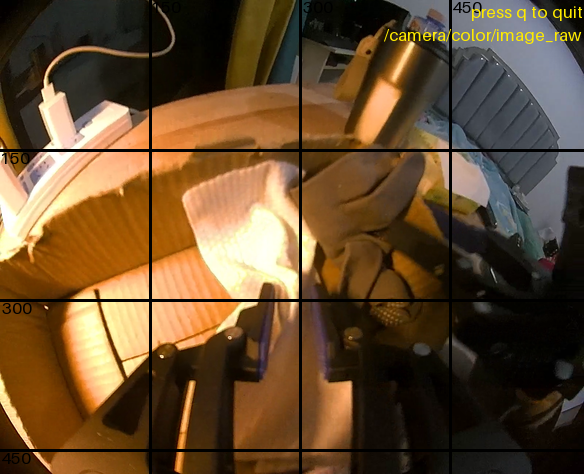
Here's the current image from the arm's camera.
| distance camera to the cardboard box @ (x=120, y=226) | 0.089 metres |
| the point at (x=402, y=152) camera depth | 0.266 metres |
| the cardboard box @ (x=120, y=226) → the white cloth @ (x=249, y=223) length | 0.075 metres |
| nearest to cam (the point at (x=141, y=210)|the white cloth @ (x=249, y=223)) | the point at (x=141, y=210) |
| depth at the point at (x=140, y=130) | 0.190 metres |
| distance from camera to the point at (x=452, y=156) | 0.203 metres |
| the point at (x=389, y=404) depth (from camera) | 0.043 metres |
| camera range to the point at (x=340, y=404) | 0.112 metres |
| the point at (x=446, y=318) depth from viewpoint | 0.093 metres |
